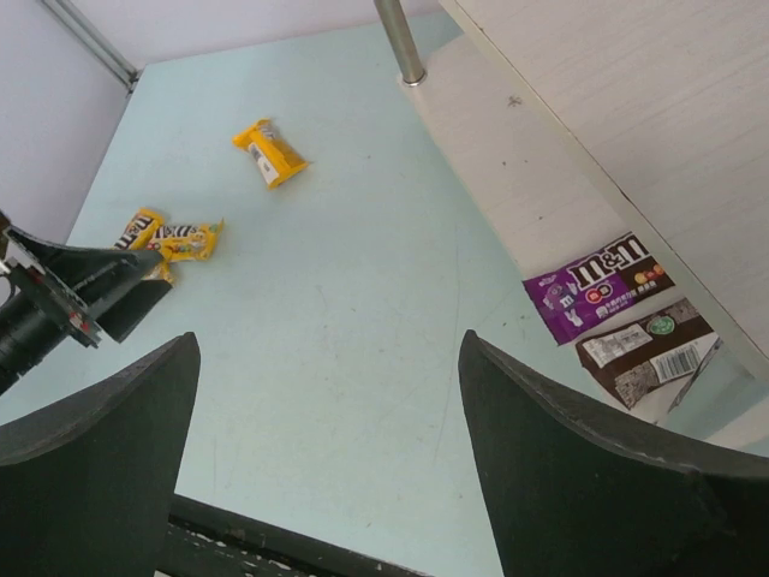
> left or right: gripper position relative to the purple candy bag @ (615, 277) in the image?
left
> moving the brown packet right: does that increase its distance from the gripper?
yes
